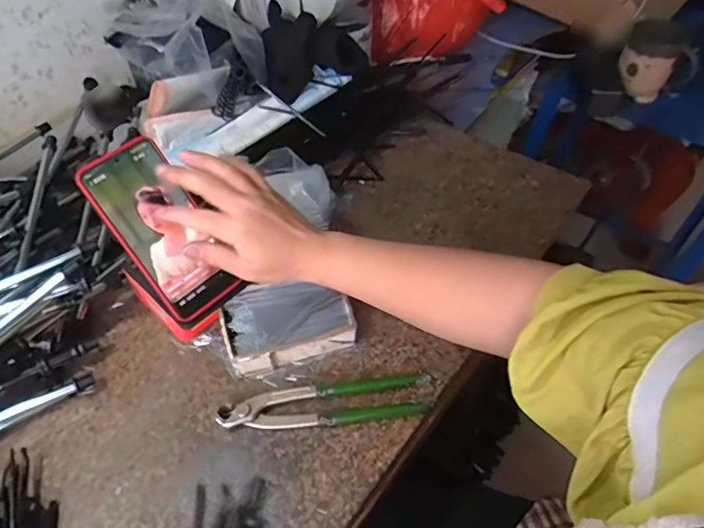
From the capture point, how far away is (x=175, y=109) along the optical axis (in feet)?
2.25

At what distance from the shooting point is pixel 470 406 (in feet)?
3.60

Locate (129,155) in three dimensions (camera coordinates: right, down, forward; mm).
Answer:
(-201, -98, 434)

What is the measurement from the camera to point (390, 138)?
72.2 cm

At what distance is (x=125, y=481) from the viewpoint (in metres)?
0.43

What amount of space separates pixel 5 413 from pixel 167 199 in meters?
0.25

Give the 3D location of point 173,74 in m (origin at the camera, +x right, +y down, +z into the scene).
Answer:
(-0.248, -0.263, 0.673)

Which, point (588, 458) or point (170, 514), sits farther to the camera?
point (170, 514)

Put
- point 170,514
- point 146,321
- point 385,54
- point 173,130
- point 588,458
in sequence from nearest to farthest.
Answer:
point 588,458 < point 170,514 < point 146,321 < point 173,130 < point 385,54

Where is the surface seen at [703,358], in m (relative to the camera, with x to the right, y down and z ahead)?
(0.174, 0.047, 0.263)

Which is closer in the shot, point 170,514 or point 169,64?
point 170,514

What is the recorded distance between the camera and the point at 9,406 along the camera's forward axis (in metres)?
0.45

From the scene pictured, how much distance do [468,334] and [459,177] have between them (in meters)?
0.32

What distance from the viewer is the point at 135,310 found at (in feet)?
1.78

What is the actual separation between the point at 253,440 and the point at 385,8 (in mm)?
731

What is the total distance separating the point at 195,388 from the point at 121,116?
1.562 ft

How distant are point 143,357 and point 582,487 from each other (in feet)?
1.34

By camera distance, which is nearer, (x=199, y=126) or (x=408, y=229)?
(x=408, y=229)

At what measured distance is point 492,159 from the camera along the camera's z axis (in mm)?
690

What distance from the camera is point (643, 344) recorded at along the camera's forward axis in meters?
0.29

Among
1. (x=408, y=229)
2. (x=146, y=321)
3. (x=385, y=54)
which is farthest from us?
(x=385, y=54)

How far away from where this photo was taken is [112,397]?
0.48 metres

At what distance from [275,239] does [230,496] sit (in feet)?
0.74
